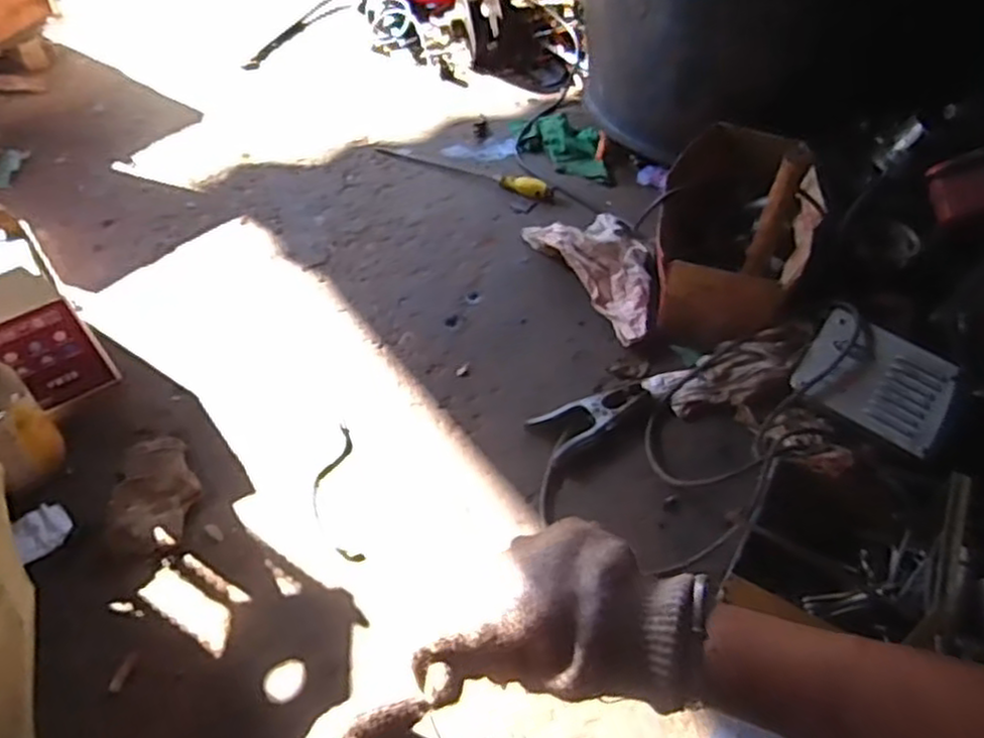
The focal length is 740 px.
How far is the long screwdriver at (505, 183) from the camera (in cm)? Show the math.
Edges: (376, 146), (553, 201)
Actual size across the line of sight ≈ 37.6 cm
Apparent size = √((553 − 376)² + (201 − 146)²) = 185 px
Depth = focal length × actual size ÷ apparent size = 740 × 37.6 ÷ 185 = 150.4 cm
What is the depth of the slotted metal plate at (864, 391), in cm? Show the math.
Edges: (808, 345), (949, 422)
Actual size across the line of sight ≈ 22.4 cm
Apparent size = √((949 − 808)² + (422 − 345)²) = 161 px
Depth = focal length × actual size ÷ apparent size = 740 × 22.4 ÷ 161 = 103.0 cm
